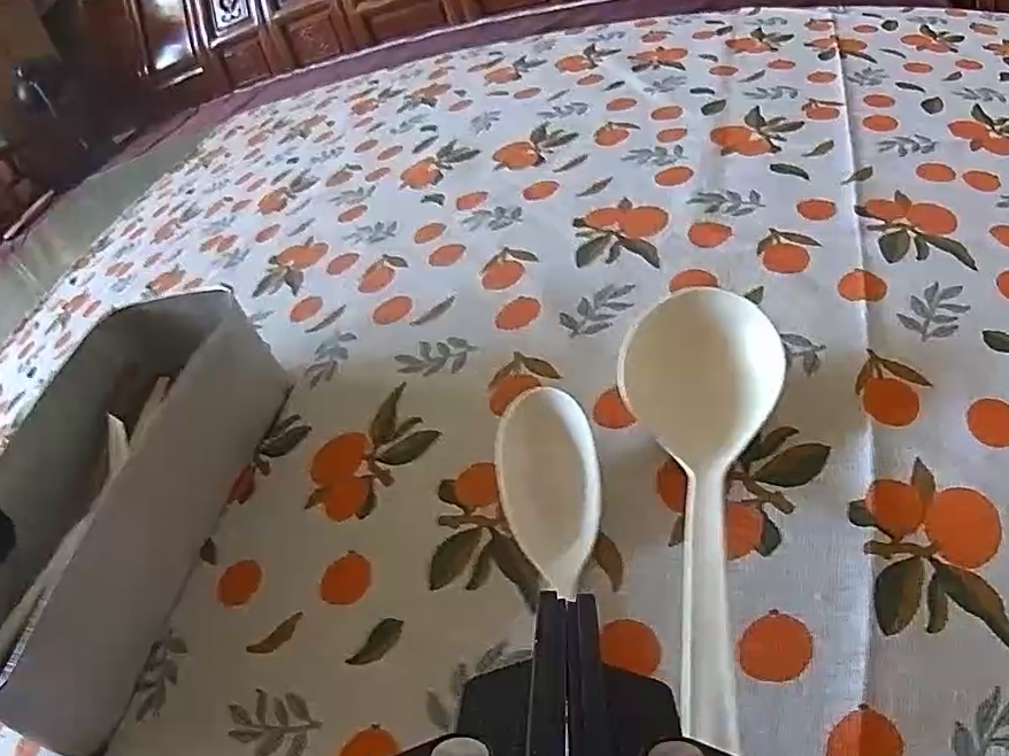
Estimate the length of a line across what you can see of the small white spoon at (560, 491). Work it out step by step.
True size ≈ 3.2 cm
Edges: (501, 501), (600, 486)
Size in pixels = √((600 - 501)² + (501 - 486)²) = 100 px
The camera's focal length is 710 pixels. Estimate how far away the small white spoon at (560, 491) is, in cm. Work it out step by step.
Distance = focal length × true size / size in pixels = 710 × 3.2 / 100 = 22.7 cm
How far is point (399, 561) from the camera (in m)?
0.233
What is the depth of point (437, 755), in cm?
7.8
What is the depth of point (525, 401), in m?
0.236
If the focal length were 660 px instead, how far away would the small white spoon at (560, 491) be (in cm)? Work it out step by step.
Distance = focal length × true size / size in pixels = 660 × 3.2 / 100 = 21.1 cm
